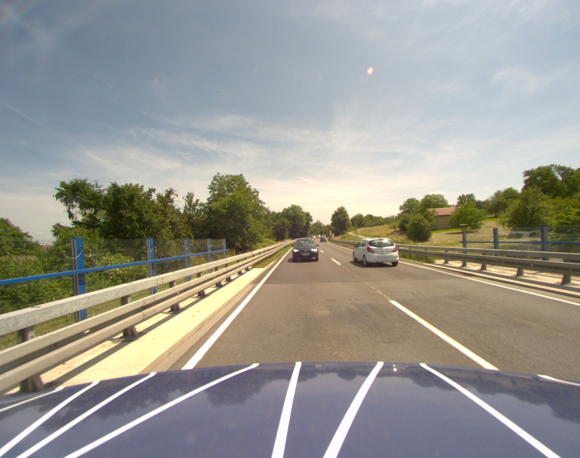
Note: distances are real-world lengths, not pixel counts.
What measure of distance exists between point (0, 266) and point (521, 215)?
62.0m

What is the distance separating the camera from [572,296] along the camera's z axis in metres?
5.80

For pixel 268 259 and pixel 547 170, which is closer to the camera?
pixel 268 259

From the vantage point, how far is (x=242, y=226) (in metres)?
34.2

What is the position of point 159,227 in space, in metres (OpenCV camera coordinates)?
(-11.75, -0.13, 22.37)

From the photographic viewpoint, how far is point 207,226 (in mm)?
37730

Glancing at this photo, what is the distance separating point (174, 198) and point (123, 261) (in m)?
11.7

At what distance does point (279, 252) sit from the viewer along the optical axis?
85.5 feet

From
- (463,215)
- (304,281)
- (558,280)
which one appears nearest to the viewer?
(558,280)

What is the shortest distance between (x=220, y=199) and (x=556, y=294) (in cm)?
3244

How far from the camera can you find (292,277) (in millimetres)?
10095

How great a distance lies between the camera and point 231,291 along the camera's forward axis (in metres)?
7.77

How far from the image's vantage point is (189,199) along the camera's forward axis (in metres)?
36.0

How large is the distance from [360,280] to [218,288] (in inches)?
220

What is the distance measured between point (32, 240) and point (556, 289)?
75.5 metres

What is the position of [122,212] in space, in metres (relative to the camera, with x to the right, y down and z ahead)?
(-14.07, -1.37, 21.06)

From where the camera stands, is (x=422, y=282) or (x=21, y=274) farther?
(x=21, y=274)

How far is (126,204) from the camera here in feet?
68.1

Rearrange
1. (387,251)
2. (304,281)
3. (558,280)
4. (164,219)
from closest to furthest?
(558,280), (304,281), (387,251), (164,219)

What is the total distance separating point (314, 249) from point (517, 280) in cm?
1127

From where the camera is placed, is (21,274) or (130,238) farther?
(130,238)

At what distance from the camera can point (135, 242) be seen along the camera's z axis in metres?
22.0

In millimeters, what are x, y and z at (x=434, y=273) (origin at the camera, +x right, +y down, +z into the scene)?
(6783, 2106, 11029)
